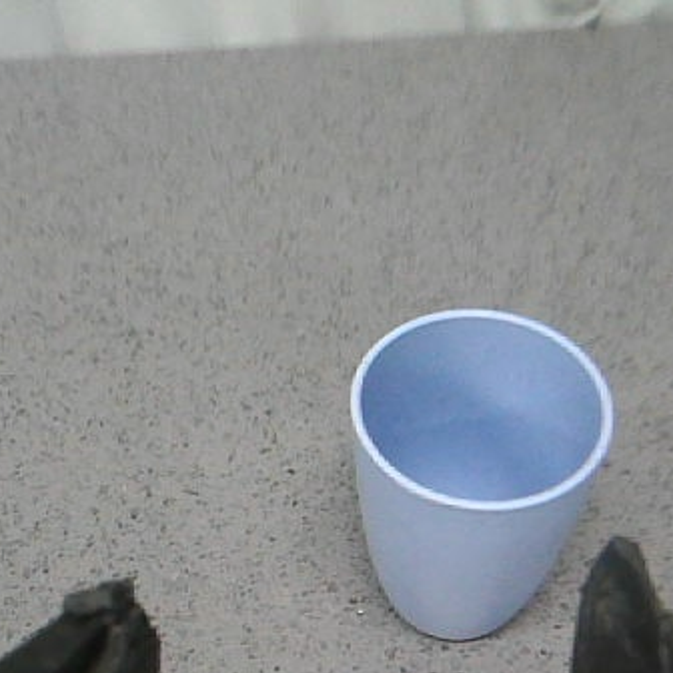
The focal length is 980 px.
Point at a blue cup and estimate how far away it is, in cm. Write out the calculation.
Location: (485, 419)
Edge pixels: (473, 311), (500, 624)
Apparent size = sqrt((500 - 473)^2 + (624 - 311)^2) = 314 px
Actual size: about 11.0 cm
Distance from the camera = focal length * actual size / apparent size = 980 * 11.0 / 314 = 34.3 cm
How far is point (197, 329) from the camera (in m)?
0.458
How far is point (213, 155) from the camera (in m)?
0.544
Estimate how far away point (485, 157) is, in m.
0.549
